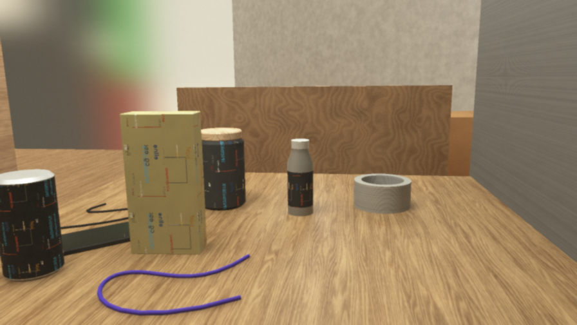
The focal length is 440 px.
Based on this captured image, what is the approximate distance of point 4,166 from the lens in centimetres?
114.7

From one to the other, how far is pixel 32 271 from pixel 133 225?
0.409 feet

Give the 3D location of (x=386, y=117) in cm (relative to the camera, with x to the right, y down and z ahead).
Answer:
(30.0, -13.7, 134.2)

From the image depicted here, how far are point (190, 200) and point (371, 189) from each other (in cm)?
32.3

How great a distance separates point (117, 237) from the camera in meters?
0.63

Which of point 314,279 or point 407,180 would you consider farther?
point 407,180

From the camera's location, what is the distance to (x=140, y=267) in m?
0.55

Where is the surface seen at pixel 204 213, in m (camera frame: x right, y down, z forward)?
(-0.117, 0.070, 0.610)

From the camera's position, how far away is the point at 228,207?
2.548 ft

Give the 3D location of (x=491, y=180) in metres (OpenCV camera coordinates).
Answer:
(0.405, 0.035, 0.878)

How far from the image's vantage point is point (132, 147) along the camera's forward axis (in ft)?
1.85

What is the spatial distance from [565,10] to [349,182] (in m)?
0.52

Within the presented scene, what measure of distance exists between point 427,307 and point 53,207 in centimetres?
43.8

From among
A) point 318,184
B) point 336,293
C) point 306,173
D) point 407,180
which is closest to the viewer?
point 336,293

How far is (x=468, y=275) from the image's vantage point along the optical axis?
0.52 metres

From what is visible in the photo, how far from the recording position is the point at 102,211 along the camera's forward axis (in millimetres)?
775

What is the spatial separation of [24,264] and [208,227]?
0.846 ft

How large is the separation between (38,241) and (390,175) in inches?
22.93

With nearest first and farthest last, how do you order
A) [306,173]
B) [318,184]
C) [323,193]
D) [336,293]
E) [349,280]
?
[336,293] < [349,280] < [306,173] < [323,193] < [318,184]

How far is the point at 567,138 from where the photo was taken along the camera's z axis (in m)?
0.58

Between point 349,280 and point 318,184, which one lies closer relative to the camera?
point 349,280

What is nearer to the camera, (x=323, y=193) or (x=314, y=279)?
(x=314, y=279)

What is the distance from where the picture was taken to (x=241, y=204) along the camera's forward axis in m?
0.80
